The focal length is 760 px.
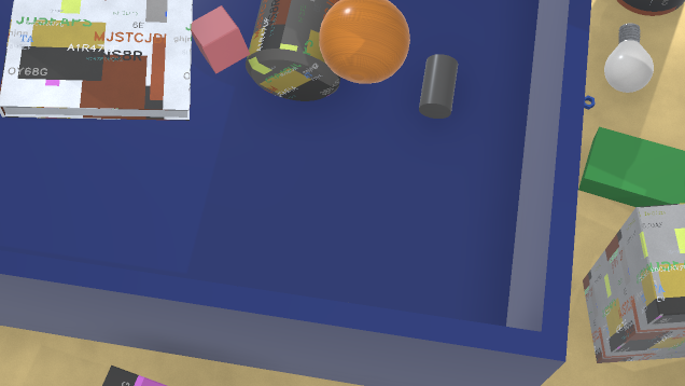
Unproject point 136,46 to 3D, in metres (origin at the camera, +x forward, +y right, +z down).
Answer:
(0.555, -0.150, -0.106)

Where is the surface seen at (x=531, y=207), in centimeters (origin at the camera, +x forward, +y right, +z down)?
(47.9, 12.0, 0.9)

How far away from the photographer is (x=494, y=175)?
0.61m

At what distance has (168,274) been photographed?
1.991 feet

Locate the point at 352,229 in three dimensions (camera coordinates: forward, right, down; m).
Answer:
(0.605, 0.008, 0.029)

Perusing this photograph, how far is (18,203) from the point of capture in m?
0.64

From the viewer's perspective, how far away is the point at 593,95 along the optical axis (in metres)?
0.63

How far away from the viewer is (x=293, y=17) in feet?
1.94

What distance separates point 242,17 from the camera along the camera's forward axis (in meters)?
0.69

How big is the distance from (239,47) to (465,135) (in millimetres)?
196

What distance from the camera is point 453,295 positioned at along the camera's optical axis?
57.7 cm

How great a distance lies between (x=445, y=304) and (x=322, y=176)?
0.14 metres

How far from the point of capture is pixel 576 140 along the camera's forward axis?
380 mm

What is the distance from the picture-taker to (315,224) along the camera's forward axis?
609mm
